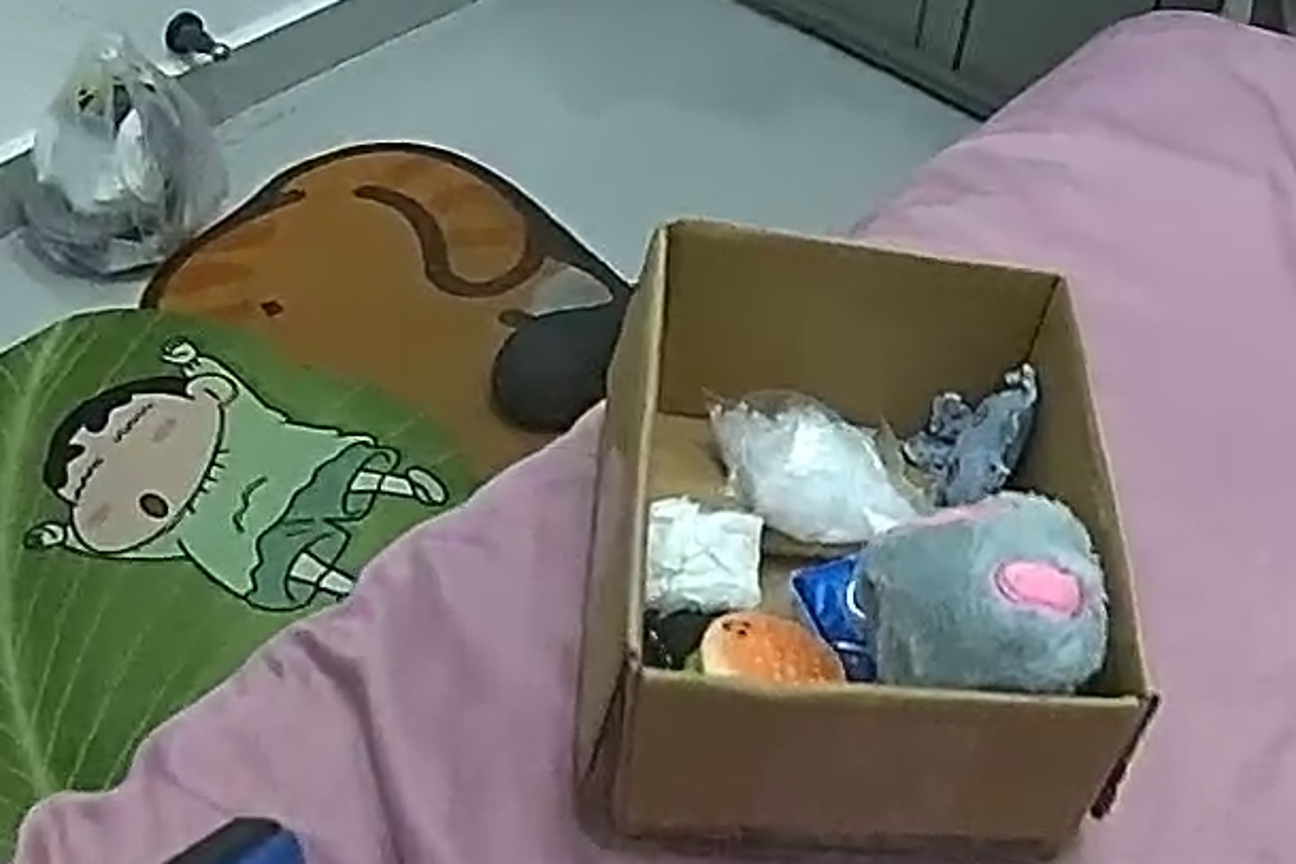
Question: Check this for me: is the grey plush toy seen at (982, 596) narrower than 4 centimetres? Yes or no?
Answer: No.

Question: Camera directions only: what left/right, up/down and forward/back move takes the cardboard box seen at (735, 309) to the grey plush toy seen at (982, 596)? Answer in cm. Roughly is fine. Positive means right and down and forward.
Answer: +8, +9, -13

